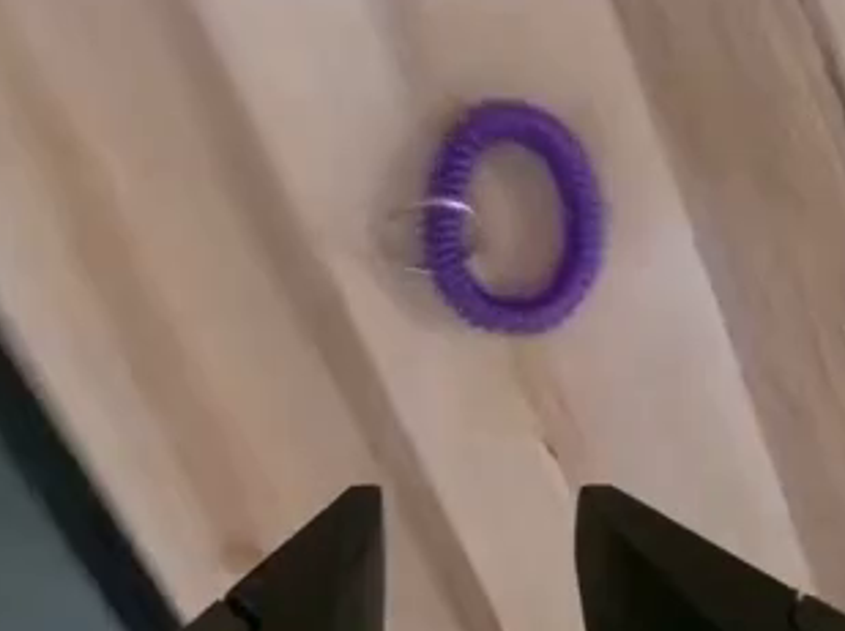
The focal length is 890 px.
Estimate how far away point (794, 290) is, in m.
0.222
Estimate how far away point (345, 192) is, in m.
0.228
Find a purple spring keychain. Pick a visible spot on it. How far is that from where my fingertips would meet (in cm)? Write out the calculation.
Where the fingertips would meet: pixel (495, 522), depth ~ 10.9 cm
Purple spring keychain: pixel (499, 121), depth ~ 21.2 cm
Ahead = object depth - fingertip depth = 21.2 - 10.9 = 10.3 cm
Right of the fingertips ~ 1.1 cm
Down from the fingertips ~ -7.8 cm
Distance = sqrt(ahead**2 + right**2 + down**2) = sqrt(10.3**2 + 1.1**2 + (-7.8)**2) = 13.0 cm
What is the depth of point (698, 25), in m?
0.203
